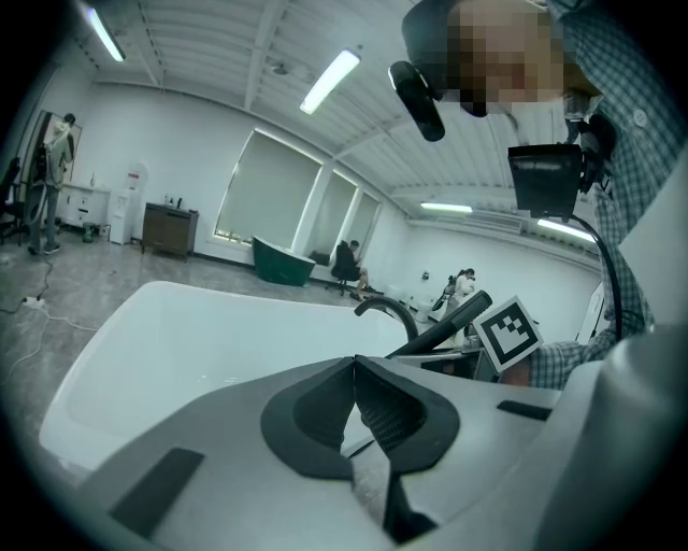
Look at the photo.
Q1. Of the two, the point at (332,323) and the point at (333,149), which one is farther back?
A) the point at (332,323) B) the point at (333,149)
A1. B

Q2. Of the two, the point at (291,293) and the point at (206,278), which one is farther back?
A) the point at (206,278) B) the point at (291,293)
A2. B

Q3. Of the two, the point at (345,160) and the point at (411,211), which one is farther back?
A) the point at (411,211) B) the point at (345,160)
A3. A

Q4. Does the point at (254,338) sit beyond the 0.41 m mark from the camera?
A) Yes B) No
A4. A

